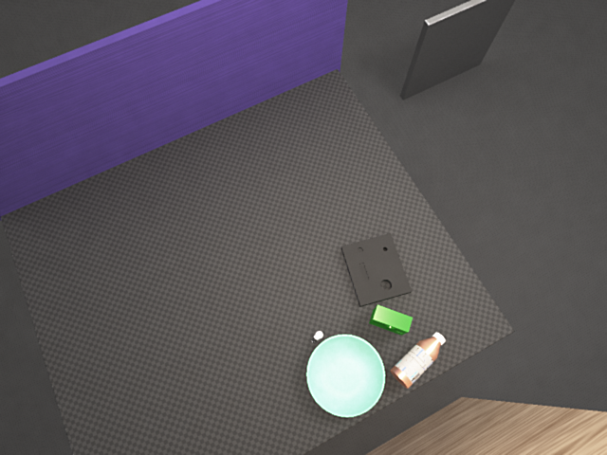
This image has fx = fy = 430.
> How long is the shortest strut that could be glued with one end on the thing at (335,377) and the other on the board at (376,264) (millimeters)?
82
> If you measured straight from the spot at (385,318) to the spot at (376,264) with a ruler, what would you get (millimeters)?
159
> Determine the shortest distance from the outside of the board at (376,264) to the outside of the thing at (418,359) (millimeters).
114
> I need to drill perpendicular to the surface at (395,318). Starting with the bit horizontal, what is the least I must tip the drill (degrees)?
90
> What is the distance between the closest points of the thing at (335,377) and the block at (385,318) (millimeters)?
48
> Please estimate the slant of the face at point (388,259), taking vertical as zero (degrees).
90
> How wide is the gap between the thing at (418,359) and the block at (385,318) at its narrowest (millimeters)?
36
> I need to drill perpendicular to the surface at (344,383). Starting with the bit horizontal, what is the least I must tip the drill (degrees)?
90
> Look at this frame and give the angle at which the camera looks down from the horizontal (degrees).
70
